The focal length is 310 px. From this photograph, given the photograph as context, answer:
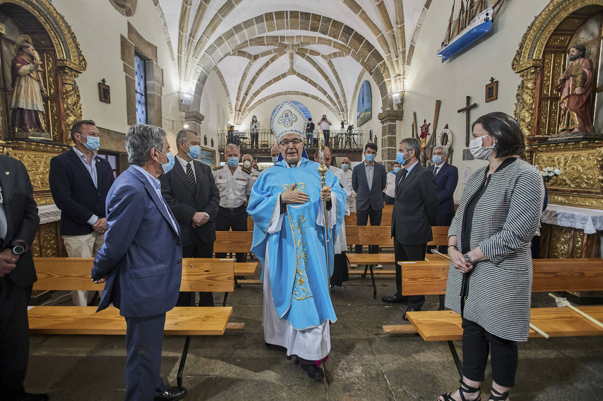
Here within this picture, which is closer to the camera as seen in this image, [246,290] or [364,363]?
[364,363]

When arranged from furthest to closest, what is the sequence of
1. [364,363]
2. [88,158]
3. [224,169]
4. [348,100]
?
[348,100], [224,169], [88,158], [364,363]

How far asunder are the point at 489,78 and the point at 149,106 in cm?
783

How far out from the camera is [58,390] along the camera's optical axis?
2.07 m

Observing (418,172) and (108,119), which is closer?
(418,172)

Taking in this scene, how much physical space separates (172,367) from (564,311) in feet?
9.83

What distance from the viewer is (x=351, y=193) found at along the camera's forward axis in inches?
221

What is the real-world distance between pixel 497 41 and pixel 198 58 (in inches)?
322

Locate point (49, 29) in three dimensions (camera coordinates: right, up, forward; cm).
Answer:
(-335, 227, 408)

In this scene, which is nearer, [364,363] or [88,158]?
[364,363]

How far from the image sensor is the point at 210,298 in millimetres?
3092

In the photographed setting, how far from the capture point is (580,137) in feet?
12.5

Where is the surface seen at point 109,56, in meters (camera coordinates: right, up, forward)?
(-3.67, 2.75, 5.87)

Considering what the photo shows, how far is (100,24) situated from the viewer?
5539 mm

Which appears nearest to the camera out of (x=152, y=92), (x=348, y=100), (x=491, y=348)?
(x=491, y=348)

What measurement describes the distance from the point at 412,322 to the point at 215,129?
553 inches

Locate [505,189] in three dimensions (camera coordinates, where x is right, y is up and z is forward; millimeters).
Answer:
(1036, 55, 1562)

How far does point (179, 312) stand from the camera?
240 centimetres

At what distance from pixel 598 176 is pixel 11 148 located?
6958 millimetres

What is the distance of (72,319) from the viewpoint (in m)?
2.32

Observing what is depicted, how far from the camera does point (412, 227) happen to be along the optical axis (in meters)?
3.20

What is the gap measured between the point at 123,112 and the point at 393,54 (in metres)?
7.62

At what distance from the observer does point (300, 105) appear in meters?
21.8
